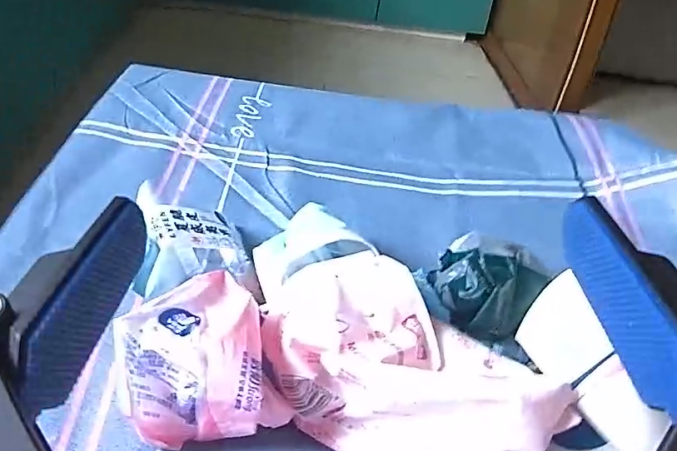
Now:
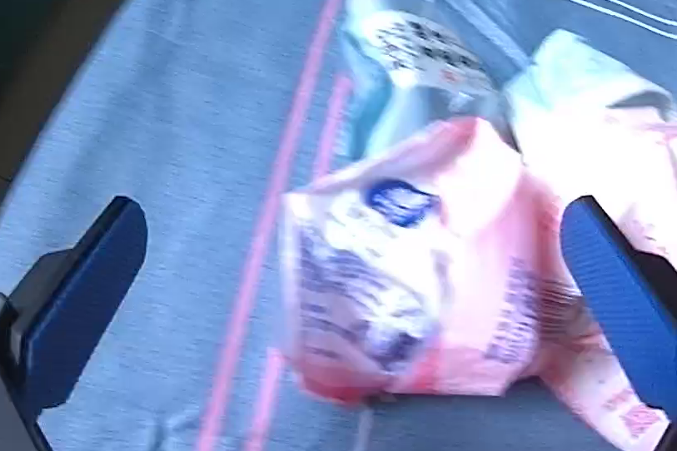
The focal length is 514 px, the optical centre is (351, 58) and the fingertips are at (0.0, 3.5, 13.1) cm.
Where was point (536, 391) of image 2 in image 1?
[290, 431]
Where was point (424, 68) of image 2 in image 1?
[177, 236]
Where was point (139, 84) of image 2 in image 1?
[26, 253]
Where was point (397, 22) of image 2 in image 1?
[162, 211]
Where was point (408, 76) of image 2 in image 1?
[166, 243]
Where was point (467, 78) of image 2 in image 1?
[212, 241]
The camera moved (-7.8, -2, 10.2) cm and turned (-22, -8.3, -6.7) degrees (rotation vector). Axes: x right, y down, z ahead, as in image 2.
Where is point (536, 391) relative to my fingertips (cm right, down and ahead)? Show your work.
Same point in image 1: (290, 431)
Lens distortion: too large to triangulate
Depth by eye ≈ 14.0 cm
Right of the camera ≈ 6.3 cm
Down from the camera ≈ 11.4 cm
From the fingertips = (right, down, depth) - fingertips = (6.3, 11.4, 14.0) - (0.0, 3.5, 13.1) = (6.3, 7.9, 0.9) cm
Between the fingers? no
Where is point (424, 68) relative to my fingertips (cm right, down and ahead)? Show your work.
Same point in image 1: (177, 236)
Lens distortion: too large to triangulate
Depth by eye ≈ 15.5 cm
Right of the camera = (x - centre x) · depth / focal length = (424 - 351) · 15.5 / 514 = 2.2 cm
Down from the camera = (y - centre y) · depth / focal length = (68 - 58) · 15.5 / 514 = 0.3 cm
From the fingertips = (right, down, depth) - fingertips = (2.2, 0.3, 15.5) - (0.0, 3.5, 13.1) = (2.2, -3.2, 2.4) cm
Between the fingers? no
